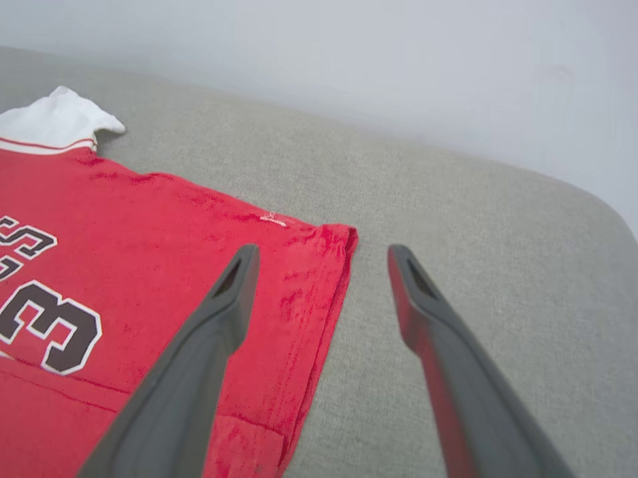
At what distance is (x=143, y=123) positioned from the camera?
1.206ft

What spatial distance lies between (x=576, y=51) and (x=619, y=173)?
21.3 centimetres

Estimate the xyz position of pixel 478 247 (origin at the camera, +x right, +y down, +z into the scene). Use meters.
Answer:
(0.146, 0.008, 0.298)

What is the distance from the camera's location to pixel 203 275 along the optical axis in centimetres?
25.1

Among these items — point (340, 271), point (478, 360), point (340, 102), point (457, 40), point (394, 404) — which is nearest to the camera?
point (478, 360)

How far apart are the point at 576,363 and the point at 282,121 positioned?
0.376 metres

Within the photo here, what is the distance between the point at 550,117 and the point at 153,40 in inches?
26.41

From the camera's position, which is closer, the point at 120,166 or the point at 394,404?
the point at 394,404

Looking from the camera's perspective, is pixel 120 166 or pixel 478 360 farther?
pixel 120 166

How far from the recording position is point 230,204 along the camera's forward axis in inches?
11.59

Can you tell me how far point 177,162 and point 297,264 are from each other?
17.2 cm

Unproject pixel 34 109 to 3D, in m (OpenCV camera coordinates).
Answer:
(-0.334, -0.151, 0.366)

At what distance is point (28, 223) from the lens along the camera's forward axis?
0.267 metres

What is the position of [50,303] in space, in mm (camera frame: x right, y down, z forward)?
(-194, 46, 228)

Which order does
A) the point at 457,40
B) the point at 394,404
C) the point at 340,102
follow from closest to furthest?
the point at 394,404
the point at 457,40
the point at 340,102

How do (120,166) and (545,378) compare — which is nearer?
(545,378)

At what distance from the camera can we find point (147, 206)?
11.29 inches

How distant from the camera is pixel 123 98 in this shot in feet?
1.319

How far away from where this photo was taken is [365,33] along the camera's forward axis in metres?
0.461

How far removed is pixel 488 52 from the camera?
0.431 m

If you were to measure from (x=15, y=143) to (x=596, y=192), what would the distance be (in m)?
0.798

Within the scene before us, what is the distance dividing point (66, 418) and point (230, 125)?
312mm

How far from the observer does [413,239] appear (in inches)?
11.59
